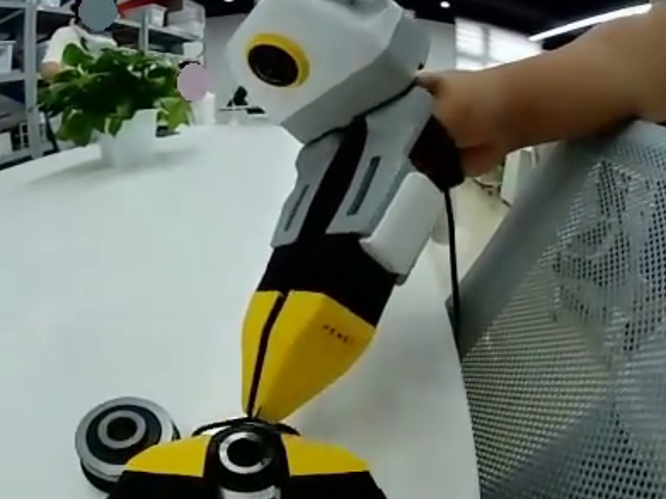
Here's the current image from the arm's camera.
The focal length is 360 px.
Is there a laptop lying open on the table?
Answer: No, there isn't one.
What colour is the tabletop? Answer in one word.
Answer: White
Estimate the camera's range to the wheel seen at x=249, y=472.
Answer: Approx. 4.2 inches
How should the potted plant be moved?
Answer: Hold it by its pot and keep it upright so the leaves aren't damaged.
Tell me which of point x=387, y=111 and point x=440, y=45 is more distant from the lens.
Answer: Point x=440, y=45
What is the distance between the camera and point x=384, y=361?
Answer: Approx. 7.9 inches
